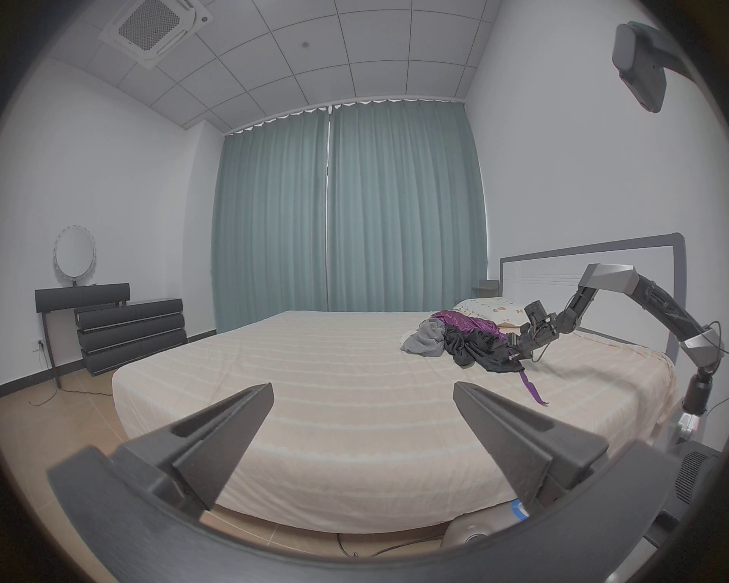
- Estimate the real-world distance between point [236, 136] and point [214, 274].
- Best guess: 1998 millimeters.
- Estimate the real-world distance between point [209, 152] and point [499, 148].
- Best guess: 3401 millimeters.
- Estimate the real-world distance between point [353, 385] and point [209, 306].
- Best guess: 2589 millimeters.
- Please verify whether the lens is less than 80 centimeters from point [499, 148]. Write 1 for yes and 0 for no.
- 0
